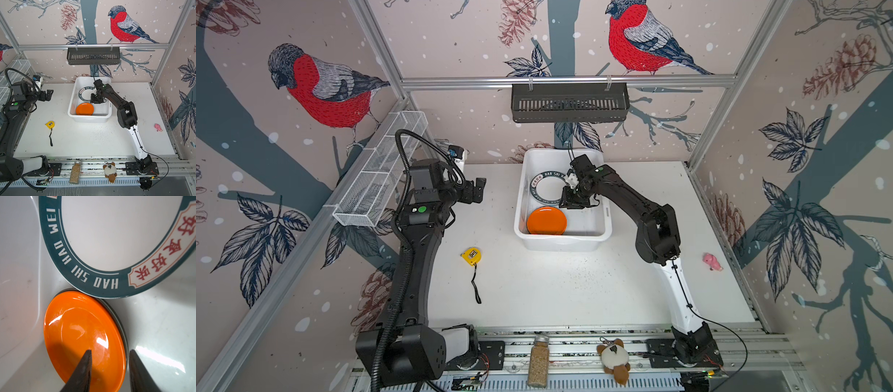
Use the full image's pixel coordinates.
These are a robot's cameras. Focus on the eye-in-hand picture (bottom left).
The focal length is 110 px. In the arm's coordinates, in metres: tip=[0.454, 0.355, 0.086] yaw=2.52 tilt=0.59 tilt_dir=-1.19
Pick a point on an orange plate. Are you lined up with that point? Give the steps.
Orange plate: at (76, 325)
Spot straight below the gripper: (125, 333)
Offset right in the picture: about -0.079 m
Offset up in the picture: about -0.008 m (as if seen from straight overhead; perspective puts the point's pixel above the landing spot)
Picture right, in the arm's axes = (cos(yaw), sin(yaw)) = (cos(2.52), sin(2.52)) = (-0.813, 0.582)
Picture up, in the arm's axes = (-sin(yaw), cos(yaw)) = (-0.582, -0.813)
Move = offset right * picture right + offset up * picture up = -0.079 * (-0.813, 0.582) + (-0.008) * (-0.582, -0.813) = (0.069, -0.039) m
New position = tip + move = (0.454, 0.355) + (0.069, -0.039) = (0.523, 0.316) m
Length of the move = sqrt(0.069^2 + (-0.039)^2) = 0.079 m
Lined up (within 0.02 m)? 0.079 >= 0.02, so no
